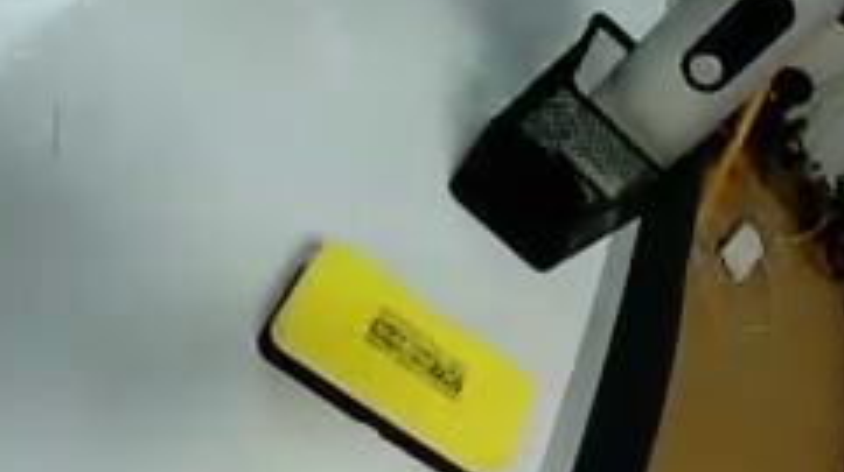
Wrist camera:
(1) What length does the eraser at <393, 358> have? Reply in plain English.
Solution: close to 11.3 centimetres
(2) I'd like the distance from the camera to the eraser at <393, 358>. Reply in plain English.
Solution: Depth: 28.6 centimetres.
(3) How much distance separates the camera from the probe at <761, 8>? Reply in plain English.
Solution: It's 23.6 centimetres away.
